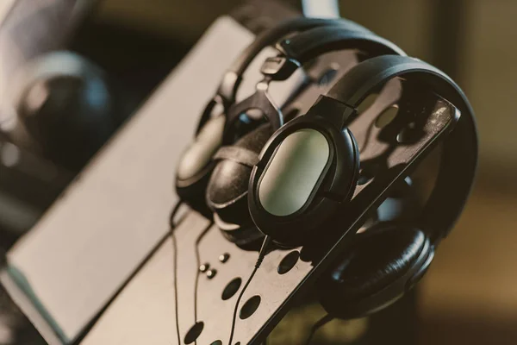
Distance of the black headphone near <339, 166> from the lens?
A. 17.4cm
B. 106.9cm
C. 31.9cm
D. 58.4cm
D
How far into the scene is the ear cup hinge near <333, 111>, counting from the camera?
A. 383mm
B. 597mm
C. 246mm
B
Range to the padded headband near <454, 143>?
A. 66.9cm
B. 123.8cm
A
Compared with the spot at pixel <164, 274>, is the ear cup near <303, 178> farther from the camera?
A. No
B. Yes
A
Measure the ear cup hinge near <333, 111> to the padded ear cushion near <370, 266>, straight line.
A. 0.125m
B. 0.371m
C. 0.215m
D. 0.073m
A
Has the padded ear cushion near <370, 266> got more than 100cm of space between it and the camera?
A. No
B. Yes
A
